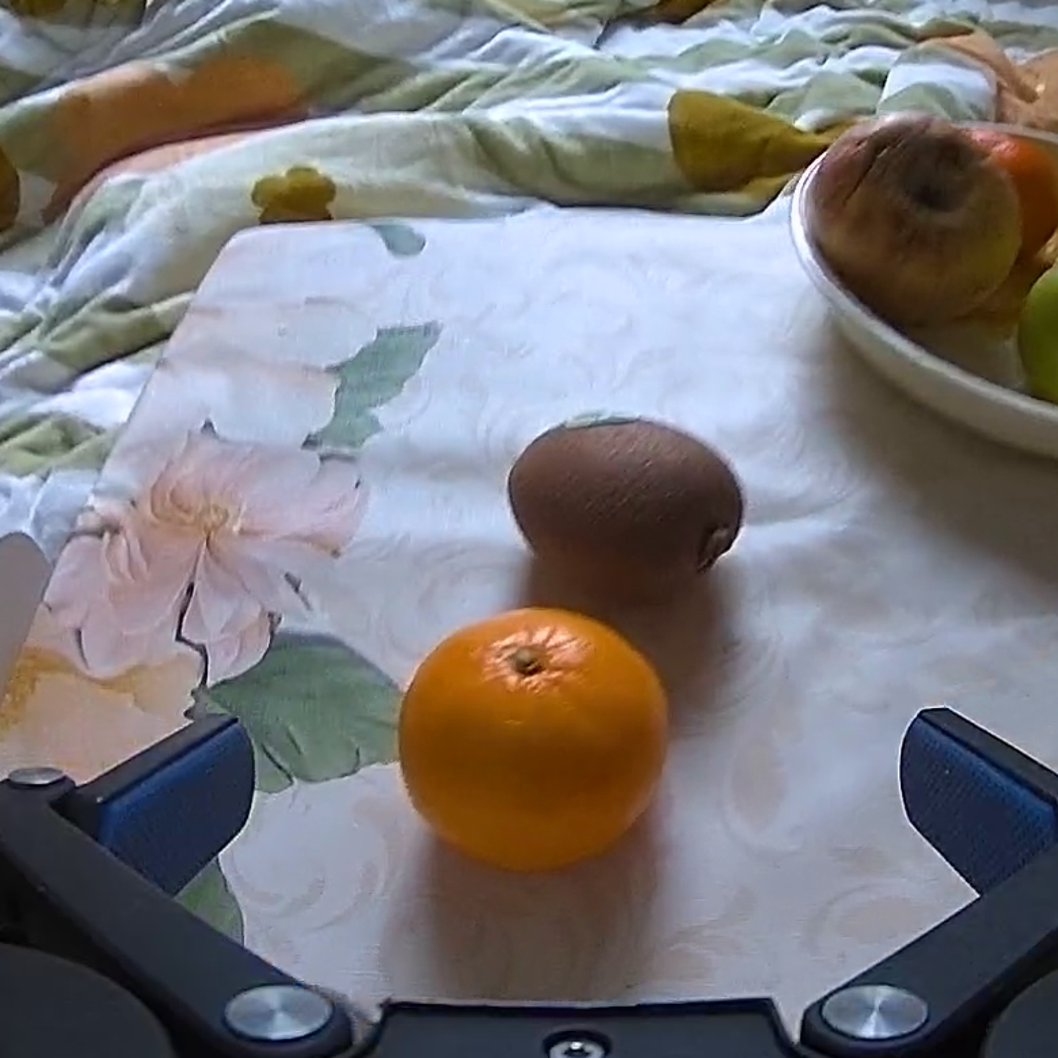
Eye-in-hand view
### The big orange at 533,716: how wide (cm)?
~6 cm.

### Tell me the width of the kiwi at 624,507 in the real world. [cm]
~6 cm.

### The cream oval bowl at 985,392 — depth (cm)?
~27 cm.

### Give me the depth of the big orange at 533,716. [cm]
~19 cm.

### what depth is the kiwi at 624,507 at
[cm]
~25 cm.

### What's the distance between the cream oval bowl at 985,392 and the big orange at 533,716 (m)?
~0.16 m.

